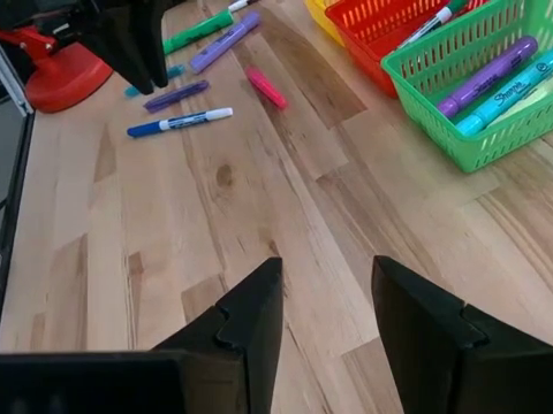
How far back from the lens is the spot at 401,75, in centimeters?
The depth is 30.5 cm.
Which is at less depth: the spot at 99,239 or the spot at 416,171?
The spot at 416,171 is nearer the lens.
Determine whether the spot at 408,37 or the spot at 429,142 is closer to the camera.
The spot at 429,142 is the nearer one.
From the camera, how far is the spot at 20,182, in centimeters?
The camera is 49.3 cm from the spot at 20,182.
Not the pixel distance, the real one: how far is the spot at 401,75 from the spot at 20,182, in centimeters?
It comes to 48.0 cm.
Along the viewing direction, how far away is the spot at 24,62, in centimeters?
Somewhere near 60.9 cm.
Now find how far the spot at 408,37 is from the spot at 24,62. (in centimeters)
I'd say 58.9 cm.
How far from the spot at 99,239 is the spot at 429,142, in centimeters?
My estimate is 32.6 cm.
